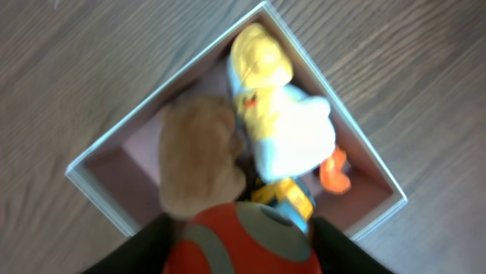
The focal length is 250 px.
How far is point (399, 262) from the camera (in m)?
0.316
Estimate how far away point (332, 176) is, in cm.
25.2
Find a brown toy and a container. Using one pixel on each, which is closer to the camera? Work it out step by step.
Brown toy: at (201, 145), depth ≈ 20.4 cm
Container: at (112, 172), depth ≈ 23.3 cm
Compare the depths: 20.4 < 23.3
Closer: brown toy
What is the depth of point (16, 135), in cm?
26.7
